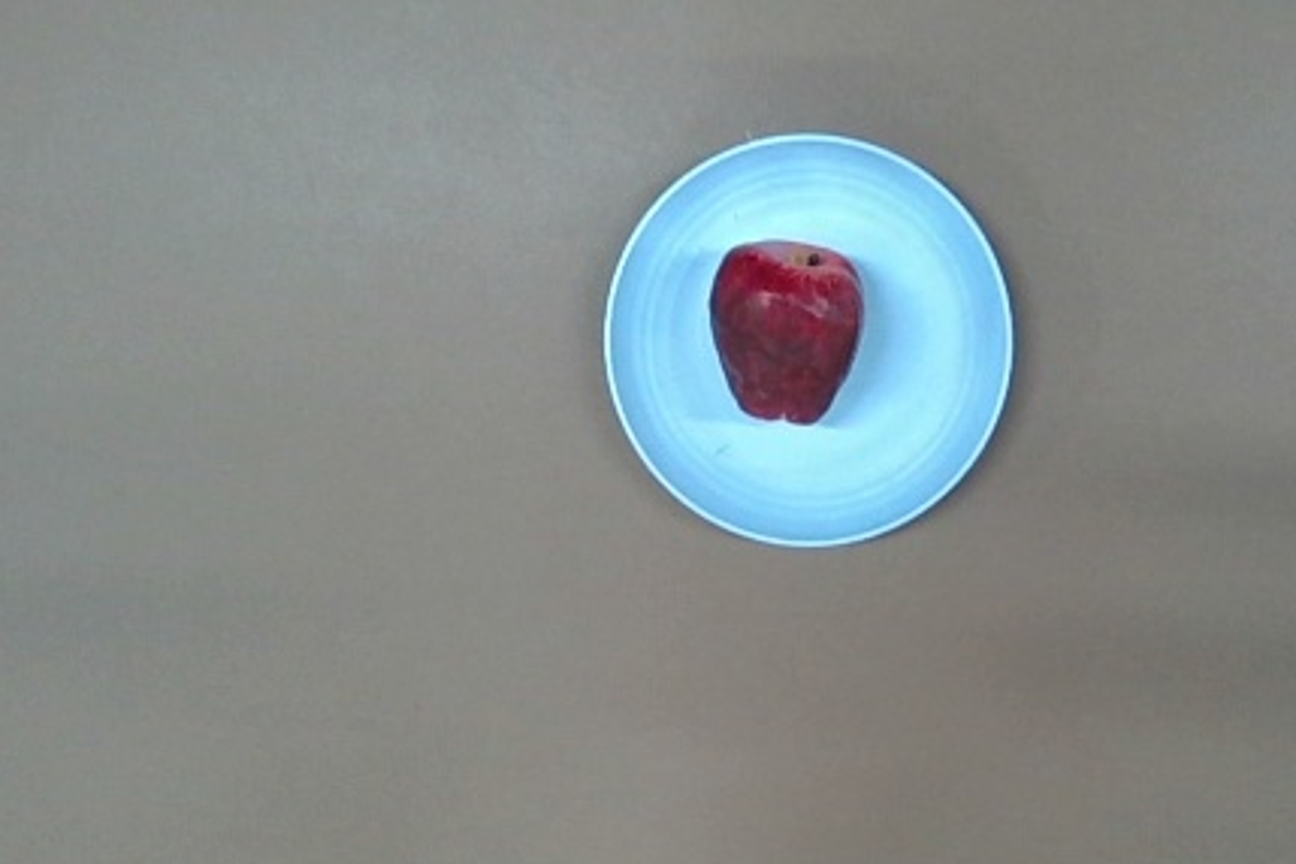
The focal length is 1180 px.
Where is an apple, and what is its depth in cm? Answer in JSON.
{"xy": [783, 330], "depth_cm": 51.2}
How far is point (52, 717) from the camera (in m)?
0.659
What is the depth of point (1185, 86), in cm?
56.1
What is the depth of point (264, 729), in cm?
65.3
